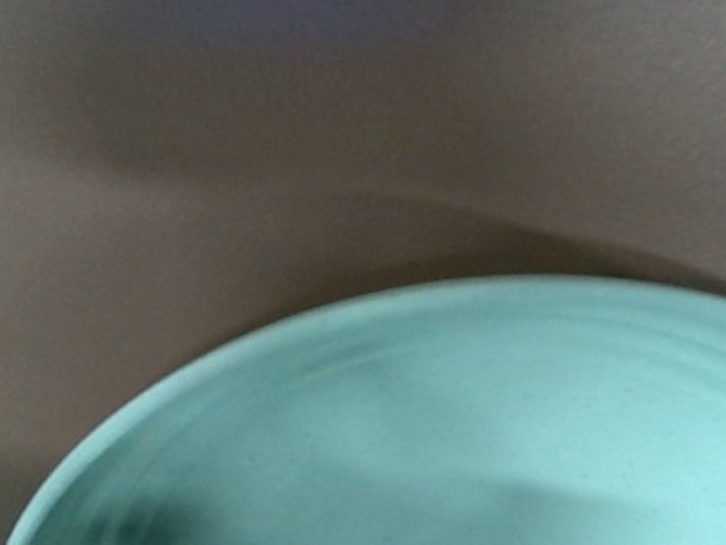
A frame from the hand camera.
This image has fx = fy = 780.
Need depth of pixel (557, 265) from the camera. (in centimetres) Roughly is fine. 13
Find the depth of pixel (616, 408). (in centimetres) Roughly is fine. 14
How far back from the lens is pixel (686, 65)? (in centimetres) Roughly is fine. 12
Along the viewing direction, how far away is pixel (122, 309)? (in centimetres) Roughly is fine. 14
